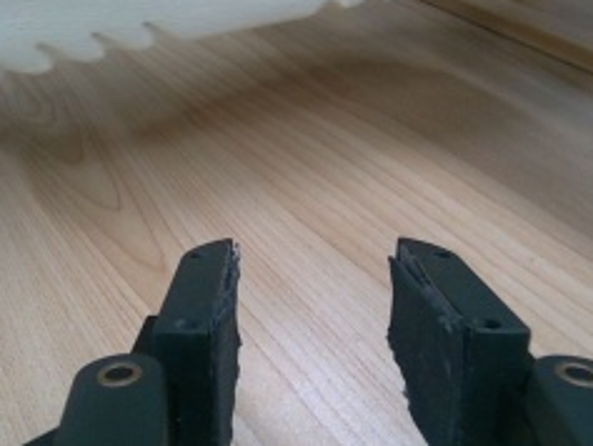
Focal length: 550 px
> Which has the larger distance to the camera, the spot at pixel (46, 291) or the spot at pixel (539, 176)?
The spot at pixel (539, 176).
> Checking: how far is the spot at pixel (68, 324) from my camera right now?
Approx. 181 mm.
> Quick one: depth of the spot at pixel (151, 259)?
Approx. 201 mm.
